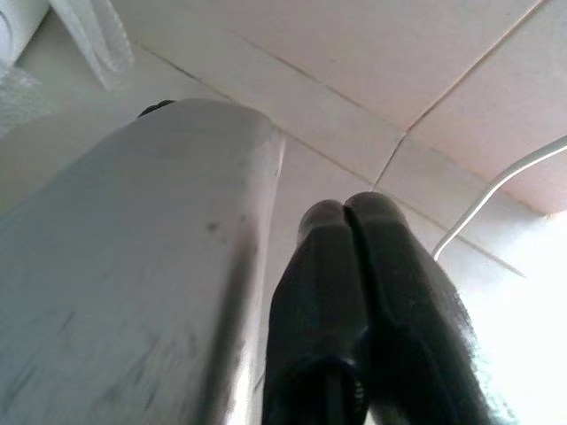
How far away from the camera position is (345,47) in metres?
0.438

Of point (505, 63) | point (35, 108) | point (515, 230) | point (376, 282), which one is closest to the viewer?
point (376, 282)

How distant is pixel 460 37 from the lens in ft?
1.073

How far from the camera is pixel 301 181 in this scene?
1.492 feet

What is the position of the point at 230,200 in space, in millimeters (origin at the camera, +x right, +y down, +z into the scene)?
(-16, -3, 108)

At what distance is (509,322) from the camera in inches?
17.89

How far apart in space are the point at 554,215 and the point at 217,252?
21.69 inches

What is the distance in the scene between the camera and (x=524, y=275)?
1.521 feet

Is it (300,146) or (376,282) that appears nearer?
(376,282)

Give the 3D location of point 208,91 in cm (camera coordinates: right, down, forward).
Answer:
(-9.8, -15.3, 46.5)

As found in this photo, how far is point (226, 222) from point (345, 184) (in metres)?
0.371

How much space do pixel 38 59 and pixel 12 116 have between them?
86 millimetres

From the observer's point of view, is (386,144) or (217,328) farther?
(386,144)

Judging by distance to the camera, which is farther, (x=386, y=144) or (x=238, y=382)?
(x=386, y=144)

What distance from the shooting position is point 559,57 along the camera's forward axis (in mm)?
295

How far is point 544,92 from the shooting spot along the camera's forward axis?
33.5cm

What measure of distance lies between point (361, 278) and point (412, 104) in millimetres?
444

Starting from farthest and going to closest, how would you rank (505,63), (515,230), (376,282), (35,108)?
(515,230)
(35,108)
(505,63)
(376,282)

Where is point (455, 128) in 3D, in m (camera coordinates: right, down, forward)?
(0.220, -0.103, 0.456)

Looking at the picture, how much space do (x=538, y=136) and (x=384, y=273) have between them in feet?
1.428

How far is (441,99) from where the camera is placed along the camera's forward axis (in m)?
0.424

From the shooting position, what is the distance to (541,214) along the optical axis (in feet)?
1.584

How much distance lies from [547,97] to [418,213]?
0.625 feet
